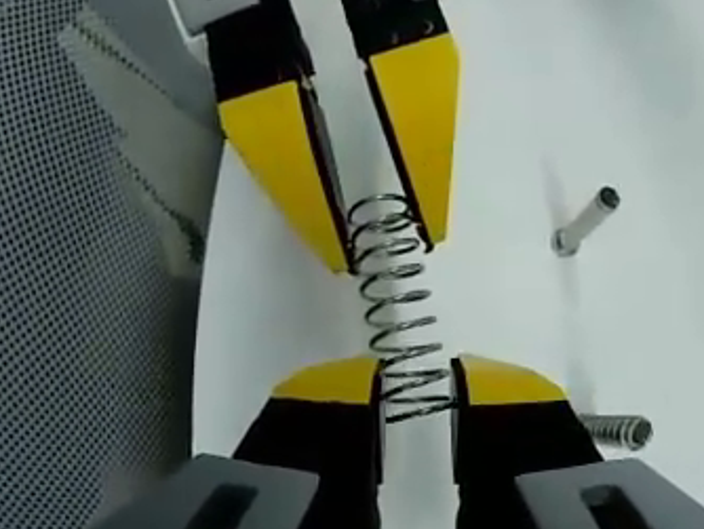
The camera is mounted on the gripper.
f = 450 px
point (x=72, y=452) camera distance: 171 millimetres
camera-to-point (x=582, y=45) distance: 270 millimetres
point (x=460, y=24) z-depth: 282 millimetres
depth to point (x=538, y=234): 227 millimetres
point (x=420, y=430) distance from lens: 200 millimetres
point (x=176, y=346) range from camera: 251 millimetres
